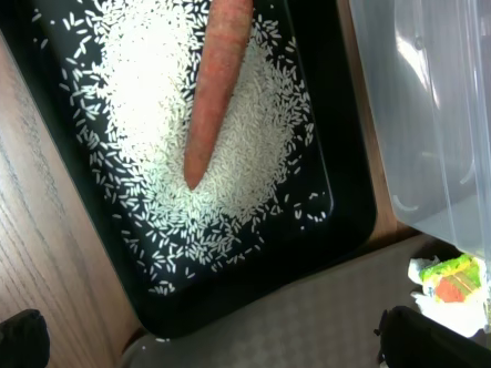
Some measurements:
Best lateral move for the gripper to line up with the black tray at (302,251): right.
The black tray at (302,251) sits, compared with the carrot, to the right in the photo.
